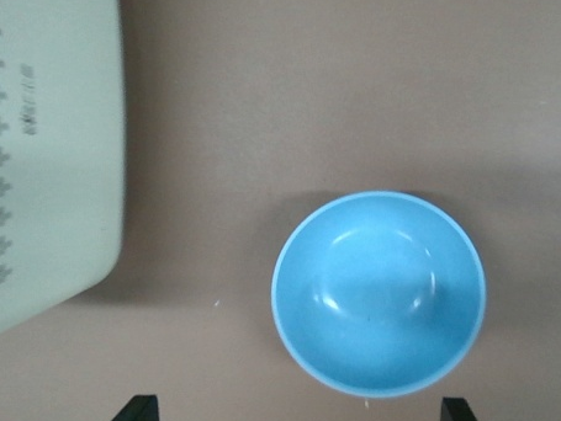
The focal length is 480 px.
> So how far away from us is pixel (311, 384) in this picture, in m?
0.356 metres
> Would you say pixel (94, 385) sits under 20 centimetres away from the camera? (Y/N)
N
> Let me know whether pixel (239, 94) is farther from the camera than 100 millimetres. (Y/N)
Y
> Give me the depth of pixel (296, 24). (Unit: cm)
33.2 centimetres
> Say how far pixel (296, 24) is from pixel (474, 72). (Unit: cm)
12.5 centimetres
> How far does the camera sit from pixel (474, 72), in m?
0.320 metres
